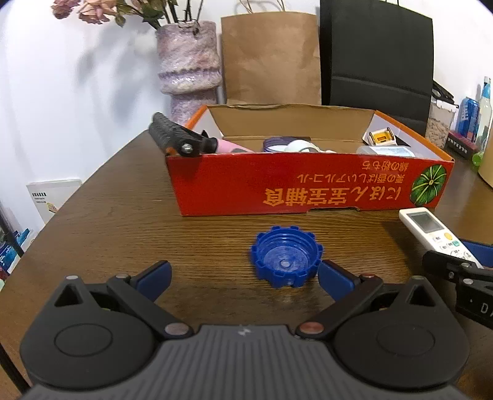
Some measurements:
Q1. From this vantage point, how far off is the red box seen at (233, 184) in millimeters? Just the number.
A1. 205

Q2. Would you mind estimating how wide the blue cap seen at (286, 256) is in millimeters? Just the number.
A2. 51

